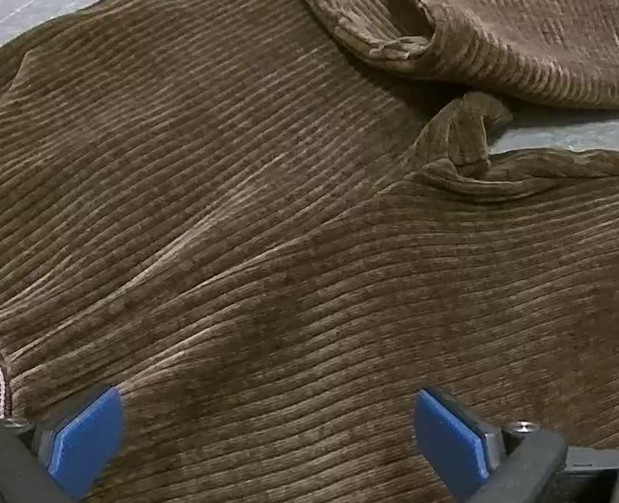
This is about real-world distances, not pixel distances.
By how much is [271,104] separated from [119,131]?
0.278ft

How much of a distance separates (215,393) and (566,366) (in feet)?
0.523

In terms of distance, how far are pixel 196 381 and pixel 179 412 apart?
1.5 centimetres

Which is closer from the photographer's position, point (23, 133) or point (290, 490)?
point (290, 490)

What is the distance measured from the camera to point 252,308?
251 mm

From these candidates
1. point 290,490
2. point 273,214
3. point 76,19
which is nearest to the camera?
point 290,490

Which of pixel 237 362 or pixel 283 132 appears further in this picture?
pixel 283 132

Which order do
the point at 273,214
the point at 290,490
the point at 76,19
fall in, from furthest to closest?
the point at 76,19, the point at 273,214, the point at 290,490

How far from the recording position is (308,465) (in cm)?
22.6

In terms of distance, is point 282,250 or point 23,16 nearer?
point 282,250

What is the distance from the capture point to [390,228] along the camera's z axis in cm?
27.5

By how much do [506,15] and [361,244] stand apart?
0.205m

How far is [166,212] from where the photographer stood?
0.280 m

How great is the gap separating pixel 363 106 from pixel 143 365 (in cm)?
18.2

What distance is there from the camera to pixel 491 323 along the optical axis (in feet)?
0.847

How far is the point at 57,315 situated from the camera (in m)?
0.250

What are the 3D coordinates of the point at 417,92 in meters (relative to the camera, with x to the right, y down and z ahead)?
(0.063, -0.090, 0.322)

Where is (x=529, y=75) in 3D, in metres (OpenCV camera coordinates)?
(0.125, -0.098, 0.302)

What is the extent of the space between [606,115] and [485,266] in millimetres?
161

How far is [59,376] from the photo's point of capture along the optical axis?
0.231 m

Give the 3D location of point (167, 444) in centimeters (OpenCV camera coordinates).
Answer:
(-5.7, 8.0, 22.6)

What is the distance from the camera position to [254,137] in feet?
1.000

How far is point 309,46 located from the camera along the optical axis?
0.340 m
